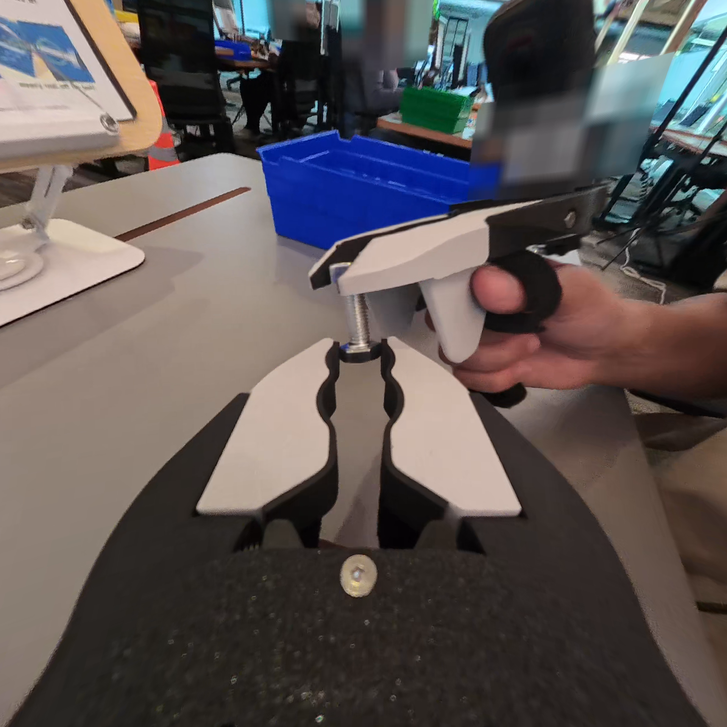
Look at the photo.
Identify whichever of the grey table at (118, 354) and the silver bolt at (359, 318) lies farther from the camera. Of the grey table at (118, 354) and the silver bolt at (359, 318), the camera is farther from the grey table.
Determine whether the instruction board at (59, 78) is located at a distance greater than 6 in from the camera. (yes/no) Yes
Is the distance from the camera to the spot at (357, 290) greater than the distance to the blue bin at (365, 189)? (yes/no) No
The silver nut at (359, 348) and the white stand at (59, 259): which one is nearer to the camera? Comparing the silver nut at (359, 348) with the white stand at (59, 259), the nearer to the camera is the silver nut.
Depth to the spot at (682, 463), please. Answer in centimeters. In camera coordinates, the spot at (682, 463) has a depth of 25.2 cm.
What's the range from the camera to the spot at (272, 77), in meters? The depth of the spot at (272, 77) is 2.871 m.
